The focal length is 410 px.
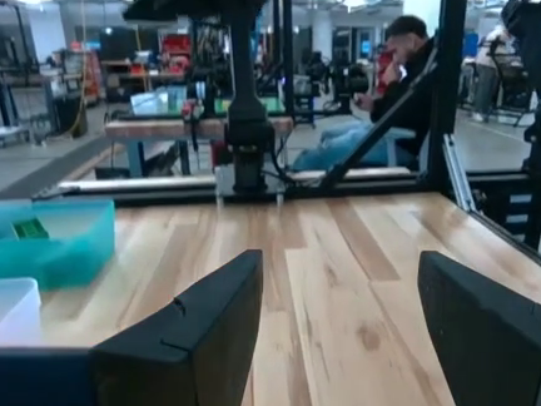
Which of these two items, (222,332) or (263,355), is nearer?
(222,332)

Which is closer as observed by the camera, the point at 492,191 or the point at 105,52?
the point at 492,191

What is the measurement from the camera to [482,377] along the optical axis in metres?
0.074

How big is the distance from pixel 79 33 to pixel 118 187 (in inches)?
167.18

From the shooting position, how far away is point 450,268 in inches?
3.49

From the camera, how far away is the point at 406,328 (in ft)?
1.270

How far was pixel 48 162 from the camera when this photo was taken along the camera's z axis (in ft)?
13.166

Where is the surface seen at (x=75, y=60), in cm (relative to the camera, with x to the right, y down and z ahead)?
(-198.4, -146.1, 434.7)

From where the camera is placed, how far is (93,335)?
1.347ft

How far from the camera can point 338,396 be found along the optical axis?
0.319 meters

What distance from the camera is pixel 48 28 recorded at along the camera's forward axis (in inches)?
170.65

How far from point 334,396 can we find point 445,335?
0.262 m

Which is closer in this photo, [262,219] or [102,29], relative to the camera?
[262,219]

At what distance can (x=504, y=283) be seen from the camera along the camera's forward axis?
447 mm

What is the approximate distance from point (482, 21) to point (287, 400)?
4463 millimetres

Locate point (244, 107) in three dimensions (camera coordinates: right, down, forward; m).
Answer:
(-0.042, -0.164, 0.701)

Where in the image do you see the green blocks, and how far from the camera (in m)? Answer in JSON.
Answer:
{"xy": [29, 229], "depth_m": 0.558}

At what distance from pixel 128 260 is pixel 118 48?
4234 mm
